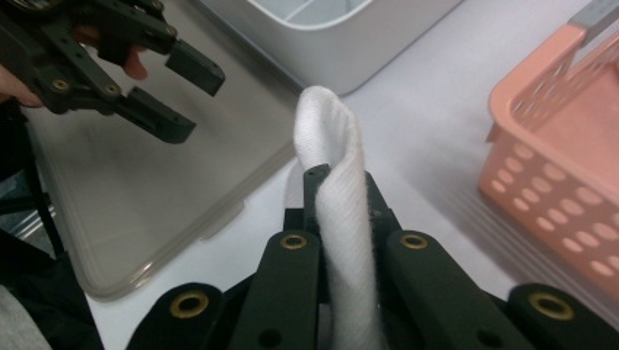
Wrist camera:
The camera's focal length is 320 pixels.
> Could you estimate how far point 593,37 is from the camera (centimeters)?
15.5
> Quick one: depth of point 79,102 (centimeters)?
16.8
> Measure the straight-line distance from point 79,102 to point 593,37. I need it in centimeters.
26.3
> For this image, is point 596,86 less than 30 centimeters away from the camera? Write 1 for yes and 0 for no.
1
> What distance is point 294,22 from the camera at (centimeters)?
24.5
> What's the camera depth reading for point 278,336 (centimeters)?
4.8
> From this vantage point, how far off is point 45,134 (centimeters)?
33.5
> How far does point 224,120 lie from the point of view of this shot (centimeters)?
28.7
